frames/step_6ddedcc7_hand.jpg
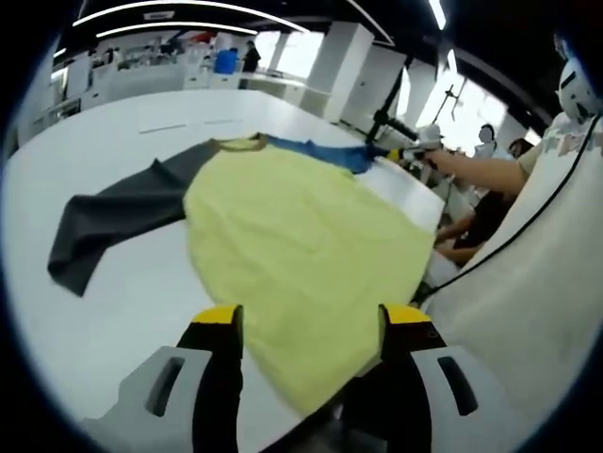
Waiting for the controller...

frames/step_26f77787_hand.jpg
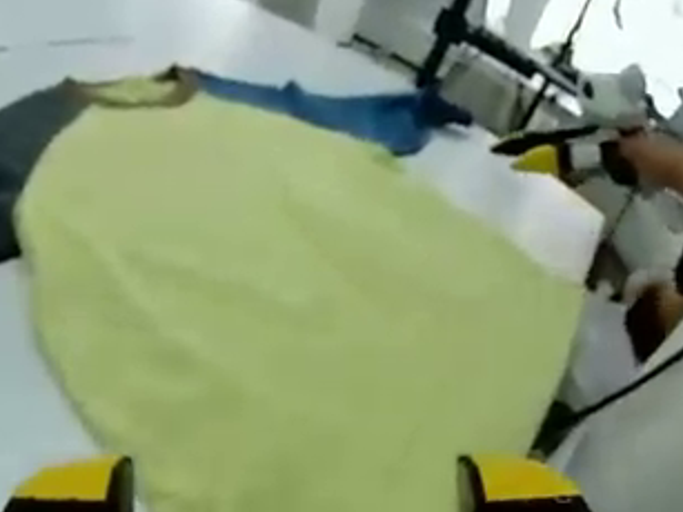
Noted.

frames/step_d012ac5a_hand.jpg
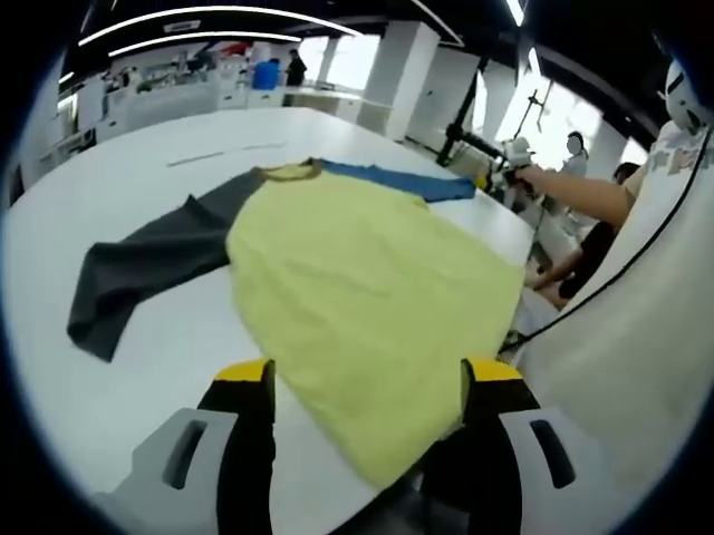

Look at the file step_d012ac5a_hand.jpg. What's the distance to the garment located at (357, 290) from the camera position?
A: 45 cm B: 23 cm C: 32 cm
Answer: B: 23 cm
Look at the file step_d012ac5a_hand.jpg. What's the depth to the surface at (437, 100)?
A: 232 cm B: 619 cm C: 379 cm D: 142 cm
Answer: C: 379 cm
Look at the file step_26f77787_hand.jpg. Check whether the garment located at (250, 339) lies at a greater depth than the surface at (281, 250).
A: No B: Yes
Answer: A: No
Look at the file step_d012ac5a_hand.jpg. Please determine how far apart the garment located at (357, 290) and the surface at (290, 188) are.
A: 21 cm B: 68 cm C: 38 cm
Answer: A: 21 cm
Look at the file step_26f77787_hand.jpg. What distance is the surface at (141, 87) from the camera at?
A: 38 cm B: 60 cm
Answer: A: 38 cm
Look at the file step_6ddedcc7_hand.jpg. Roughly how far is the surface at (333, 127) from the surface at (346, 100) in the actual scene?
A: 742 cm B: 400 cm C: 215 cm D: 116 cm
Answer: B: 400 cm
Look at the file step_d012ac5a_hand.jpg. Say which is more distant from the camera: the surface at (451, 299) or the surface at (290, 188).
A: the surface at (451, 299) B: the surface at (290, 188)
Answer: B: the surface at (290, 188)
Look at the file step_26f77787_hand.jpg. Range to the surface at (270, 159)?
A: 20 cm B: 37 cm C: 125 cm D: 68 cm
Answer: B: 37 cm
